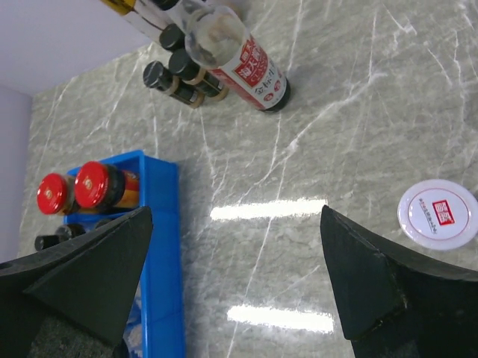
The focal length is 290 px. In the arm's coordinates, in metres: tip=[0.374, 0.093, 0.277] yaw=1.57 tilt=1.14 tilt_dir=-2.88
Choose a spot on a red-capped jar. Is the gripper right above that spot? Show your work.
Red-capped jar: pixel (105, 188)
Where the gripper would land: (343, 226)
Error right in the image ≈ -0.281 m
Error up in the image ≈ 0.051 m
Image right, in the arm's axes = (cos(yaw), sin(yaw)) = (cos(1.57), sin(1.57)) = (0.001, 1.000)
Image up, in the arm's axes = (-sin(yaw), cos(yaw)) = (-1.000, 0.001)
Move = error right × image right + error up × image up = -0.281 × (0.001, 1.000) + 0.051 × (-1.000, 0.001) = (-0.051, -0.281) m
Goal = tip + move = (0.374, 0.093) + (-0.051, -0.281) = (0.323, -0.188) m
Distance to move = √((-0.051)² + (-0.281)²) = 0.286 m
Lined up (within 0.02 m)? 0.286 ≥ 0.02, so no
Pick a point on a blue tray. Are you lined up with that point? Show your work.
Blue tray: pixel (161, 276)
Where the gripper would land: (343, 226)
Error right in the image ≈ -0.255 m
Error up in the image ≈ -0.072 m
Image right, in the arm's axes = (cos(yaw), sin(yaw)) = (cos(1.57), sin(1.57)) = (0.001, 1.000)
Image up, in the arm's axes = (-sin(yaw), cos(yaw)) = (-1.000, 0.001)
Move = error right × image right + error up × image up = -0.255 × (0.001, 1.000) + (-0.072) × (-1.000, 0.001) = (0.072, -0.255) m
Goal = tip + move = (0.374, 0.093) + (0.072, -0.255) = (0.446, -0.162) m
Distance to move = √(0.072² + (-0.255)²) = 0.265 m
Lined up (within 0.02 m)? 0.265 ≥ 0.02, so no
